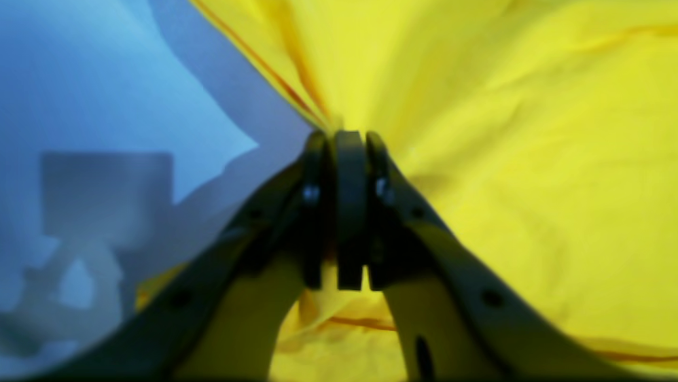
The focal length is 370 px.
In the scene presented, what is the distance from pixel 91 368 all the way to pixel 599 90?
0.616 feet

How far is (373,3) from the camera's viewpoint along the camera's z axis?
0.449 ft

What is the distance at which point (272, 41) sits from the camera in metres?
0.129

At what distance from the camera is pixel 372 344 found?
156mm

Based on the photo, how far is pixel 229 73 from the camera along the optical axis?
136mm

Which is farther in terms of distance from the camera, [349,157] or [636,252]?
[636,252]

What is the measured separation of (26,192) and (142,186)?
1.66 inches

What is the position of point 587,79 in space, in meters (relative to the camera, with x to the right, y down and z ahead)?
(0.103, -0.046, 0.150)

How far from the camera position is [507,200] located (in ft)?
0.509

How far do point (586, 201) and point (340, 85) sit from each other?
120 millimetres

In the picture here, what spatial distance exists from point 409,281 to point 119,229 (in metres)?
0.119

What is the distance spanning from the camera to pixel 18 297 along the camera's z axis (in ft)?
0.481

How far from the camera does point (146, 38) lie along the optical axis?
0.432 ft

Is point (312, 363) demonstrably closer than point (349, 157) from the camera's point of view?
No

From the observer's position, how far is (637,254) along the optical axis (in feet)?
0.562

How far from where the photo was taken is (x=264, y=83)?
0.448 feet

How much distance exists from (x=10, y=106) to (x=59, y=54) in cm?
2.6

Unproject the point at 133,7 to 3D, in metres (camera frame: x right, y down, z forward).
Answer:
(-0.073, -0.066, 0.129)

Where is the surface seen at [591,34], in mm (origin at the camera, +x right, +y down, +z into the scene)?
(104, -65, 148)

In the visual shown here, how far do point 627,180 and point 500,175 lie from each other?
63 millimetres

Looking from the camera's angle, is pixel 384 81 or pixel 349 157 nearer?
pixel 349 157
